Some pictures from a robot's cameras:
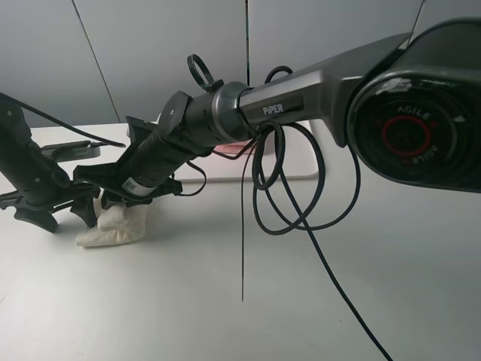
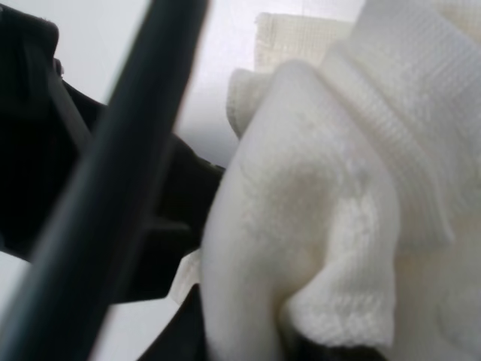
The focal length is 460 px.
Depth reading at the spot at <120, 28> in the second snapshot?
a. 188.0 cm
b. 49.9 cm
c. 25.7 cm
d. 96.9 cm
c. 25.7 cm
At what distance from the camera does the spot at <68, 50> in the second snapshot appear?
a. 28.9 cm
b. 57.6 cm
a. 28.9 cm
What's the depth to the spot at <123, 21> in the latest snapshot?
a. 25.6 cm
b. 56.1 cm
a. 25.6 cm
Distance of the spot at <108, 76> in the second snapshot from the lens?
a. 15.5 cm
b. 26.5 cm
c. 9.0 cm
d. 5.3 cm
b. 26.5 cm
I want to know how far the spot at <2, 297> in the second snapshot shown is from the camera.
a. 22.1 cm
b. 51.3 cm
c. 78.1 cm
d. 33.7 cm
d. 33.7 cm
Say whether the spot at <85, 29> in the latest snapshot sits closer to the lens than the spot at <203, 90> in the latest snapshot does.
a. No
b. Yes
a. No
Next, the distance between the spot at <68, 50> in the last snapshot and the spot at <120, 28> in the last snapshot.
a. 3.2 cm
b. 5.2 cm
b. 5.2 cm
